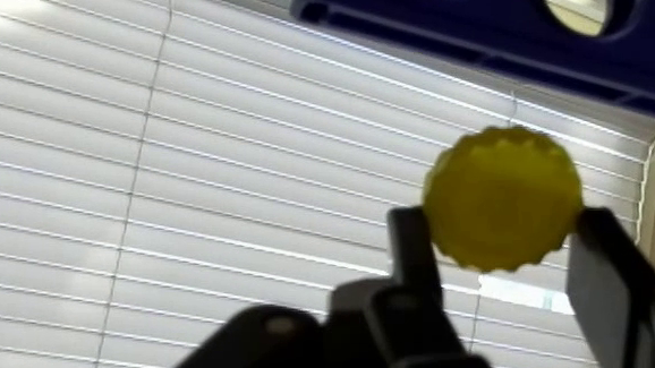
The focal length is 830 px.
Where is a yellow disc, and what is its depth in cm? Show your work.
Position in the image: (503, 184)
Edge pixels: (429, 221), (577, 175)
Size in the image = √((577 - 429)² + (221 - 175)²) = 155 px
Physical size ≈ 3.0 cm
Depth = focal length · physical size / size in the image = 830 · 3.0 / 155 = 16.1 cm
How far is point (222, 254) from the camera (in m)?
0.67
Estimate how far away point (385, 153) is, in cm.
74.0
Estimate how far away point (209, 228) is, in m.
0.67
